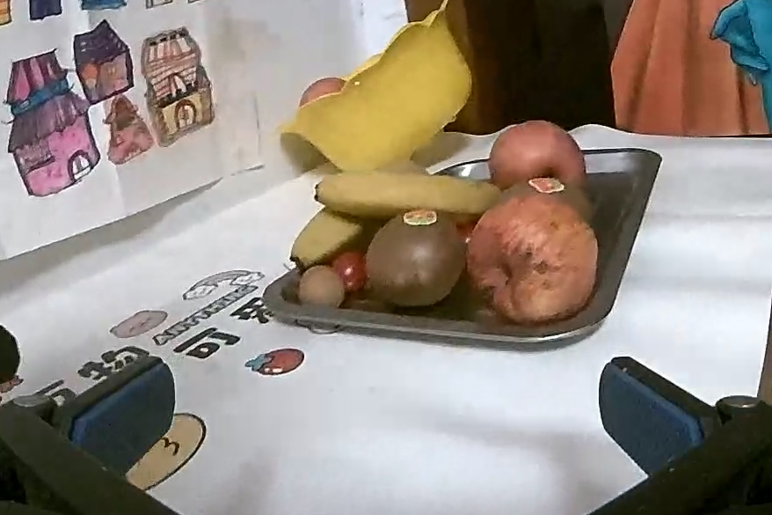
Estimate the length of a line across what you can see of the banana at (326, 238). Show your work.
Physical size ≈ 4.2 cm
Opposite edges: (300, 265), (348, 217)
Size in pixels = √((348 - 300)² + (265 - 217)²) = 68 px
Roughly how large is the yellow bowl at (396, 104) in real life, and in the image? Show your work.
Physical size ≈ 16.3 cm
Opposite edges: (325, 156), (459, 51)
Size in pixels = √((459 - 325)² + (156 - 51)²) = 170 px
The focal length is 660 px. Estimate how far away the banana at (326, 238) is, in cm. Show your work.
Depth = focal length · physical size / size in pixels = 660 · 4.2 / 68 = 40.8 cm
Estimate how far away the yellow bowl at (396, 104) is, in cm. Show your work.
Depth = focal length · physical size / size in pixels = 660 · 16.3 / 170 = 63.3 cm
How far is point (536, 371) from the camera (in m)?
0.281
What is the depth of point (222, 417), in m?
0.284
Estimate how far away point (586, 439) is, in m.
0.231
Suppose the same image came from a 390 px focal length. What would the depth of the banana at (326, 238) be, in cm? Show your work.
Depth = focal length · physical size / size in pixels = 390 · 4.2 / 68 = 24.1 cm
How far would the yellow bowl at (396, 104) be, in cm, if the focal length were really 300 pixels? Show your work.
Depth = focal length · physical size / size in pixels = 300 · 16.3 / 170 = 28.8 cm
